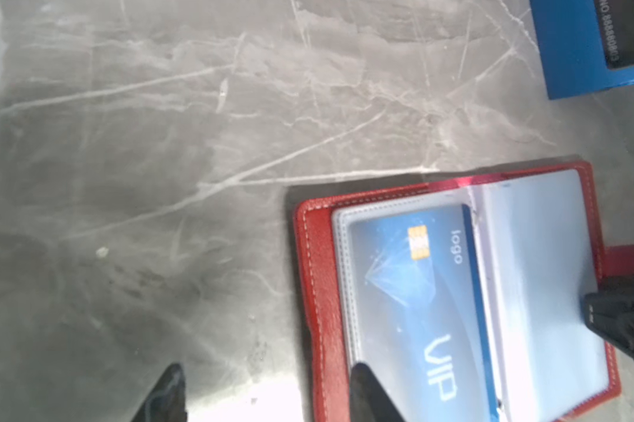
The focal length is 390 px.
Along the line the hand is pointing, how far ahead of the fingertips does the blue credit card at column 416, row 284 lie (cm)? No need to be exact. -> Approximately 5 centimeters.
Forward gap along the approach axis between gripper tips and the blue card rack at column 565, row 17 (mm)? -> About 128 millimeters, forward only.
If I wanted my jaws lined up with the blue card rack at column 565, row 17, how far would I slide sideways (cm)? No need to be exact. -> Just about 13 centimeters right.
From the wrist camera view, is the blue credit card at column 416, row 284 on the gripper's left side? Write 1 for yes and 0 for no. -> 0
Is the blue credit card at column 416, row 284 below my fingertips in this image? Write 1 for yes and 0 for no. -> 0.
